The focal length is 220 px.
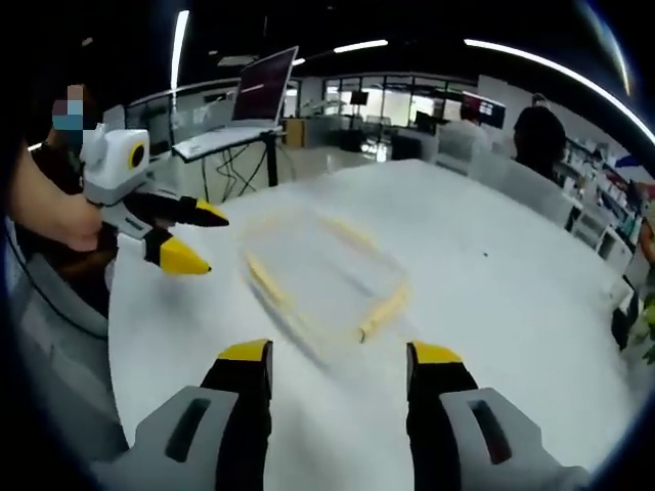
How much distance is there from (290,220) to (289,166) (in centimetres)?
336.7

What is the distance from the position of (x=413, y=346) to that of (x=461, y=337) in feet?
0.514

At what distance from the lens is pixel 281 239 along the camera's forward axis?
0.347m

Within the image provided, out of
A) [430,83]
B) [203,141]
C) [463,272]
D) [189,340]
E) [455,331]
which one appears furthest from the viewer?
[430,83]

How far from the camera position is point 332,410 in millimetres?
148

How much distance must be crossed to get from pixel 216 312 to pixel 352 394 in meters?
0.177

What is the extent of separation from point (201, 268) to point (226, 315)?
87mm

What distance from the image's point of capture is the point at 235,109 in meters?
0.607

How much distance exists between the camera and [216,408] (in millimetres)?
46

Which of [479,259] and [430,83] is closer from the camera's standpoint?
[479,259]

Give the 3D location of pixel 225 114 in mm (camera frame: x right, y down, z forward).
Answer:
(-2808, -3408, 4160)

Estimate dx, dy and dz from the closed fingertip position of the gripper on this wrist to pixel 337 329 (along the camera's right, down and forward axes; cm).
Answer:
(-1.1, 3.0, 9.0)

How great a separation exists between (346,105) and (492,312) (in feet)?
19.157

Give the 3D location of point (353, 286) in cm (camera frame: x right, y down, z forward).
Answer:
(2.1, 4.8, 26.9)

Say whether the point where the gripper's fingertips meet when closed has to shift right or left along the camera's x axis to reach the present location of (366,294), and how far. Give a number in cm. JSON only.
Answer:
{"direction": "right", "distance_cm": 2.5}

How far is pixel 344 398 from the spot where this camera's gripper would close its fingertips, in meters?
0.082

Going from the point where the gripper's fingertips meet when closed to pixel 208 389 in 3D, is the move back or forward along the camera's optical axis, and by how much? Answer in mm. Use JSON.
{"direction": "back", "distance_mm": 72}

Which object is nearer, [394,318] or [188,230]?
[394,318]

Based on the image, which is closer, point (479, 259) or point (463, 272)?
point (463, 272)

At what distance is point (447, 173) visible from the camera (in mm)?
799

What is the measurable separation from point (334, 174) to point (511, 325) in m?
0.604

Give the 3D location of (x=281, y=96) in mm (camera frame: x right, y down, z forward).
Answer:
(-138, -383, 434)

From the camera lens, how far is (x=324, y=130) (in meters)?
4.569

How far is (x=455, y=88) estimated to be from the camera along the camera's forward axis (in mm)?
3579

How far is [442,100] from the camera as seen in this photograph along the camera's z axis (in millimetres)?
3941

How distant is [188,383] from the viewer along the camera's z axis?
0.146 metres

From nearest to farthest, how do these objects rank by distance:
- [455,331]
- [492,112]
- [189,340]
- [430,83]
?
[189,340]
[455,331]
[492,112]
[430,83]
